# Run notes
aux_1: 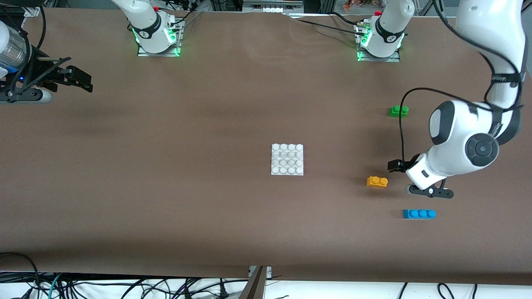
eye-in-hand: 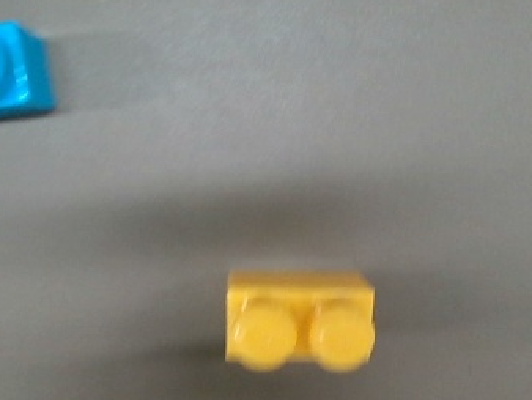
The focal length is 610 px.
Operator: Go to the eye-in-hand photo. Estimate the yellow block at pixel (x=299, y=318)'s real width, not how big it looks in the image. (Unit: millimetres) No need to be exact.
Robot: 60 mm
